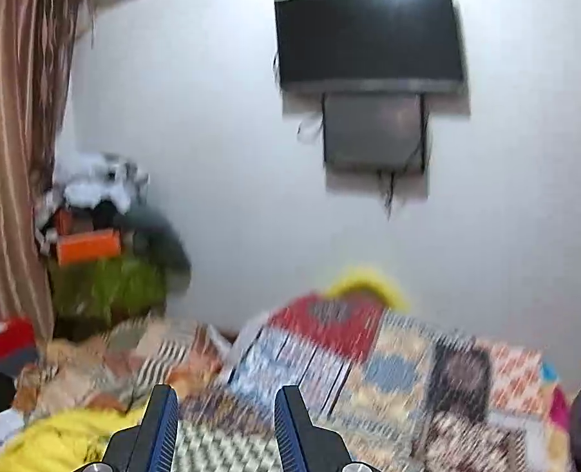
From the lens, the spot at (303,259) is about 5.6 feet away.
From the lens, the spot at (198,71) is about 5.7 feet away.
From the lens, the spot at (97,188) is about 5.4 feet away.
From the lens, the spot at (395,271) is about 5.1 feet away.
From the lens, the spot at (395,125) is about 4.6 feet away.
